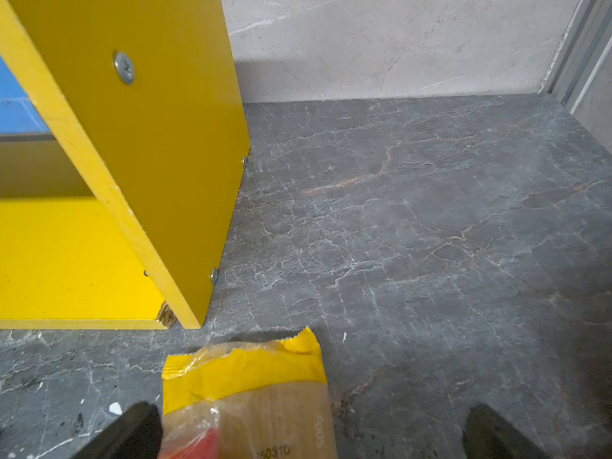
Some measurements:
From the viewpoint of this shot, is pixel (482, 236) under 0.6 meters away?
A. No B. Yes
B. Yes
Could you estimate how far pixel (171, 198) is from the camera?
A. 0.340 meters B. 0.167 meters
B. 0.167 meters
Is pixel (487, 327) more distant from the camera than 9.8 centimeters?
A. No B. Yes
B. Yes
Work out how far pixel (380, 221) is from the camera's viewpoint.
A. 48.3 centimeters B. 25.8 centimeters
B. 25.8 centimeters
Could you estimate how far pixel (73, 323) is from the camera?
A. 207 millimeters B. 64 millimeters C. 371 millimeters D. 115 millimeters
A. 207 millimeters
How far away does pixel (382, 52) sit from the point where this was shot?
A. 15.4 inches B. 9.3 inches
A. 15.4 inches
